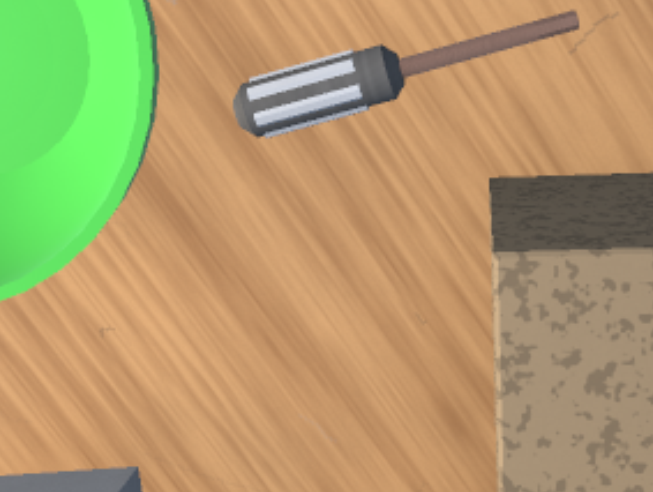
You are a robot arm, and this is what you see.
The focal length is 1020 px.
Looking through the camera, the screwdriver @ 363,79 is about 24 cm away.
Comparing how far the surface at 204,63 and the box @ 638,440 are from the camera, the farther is the surface at 204,63.
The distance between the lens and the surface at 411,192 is 26 cm.
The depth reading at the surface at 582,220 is 19 cm.
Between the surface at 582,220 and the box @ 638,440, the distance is 4 cm.
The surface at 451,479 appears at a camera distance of 27 cm.
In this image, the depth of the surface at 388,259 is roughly 26 cm.
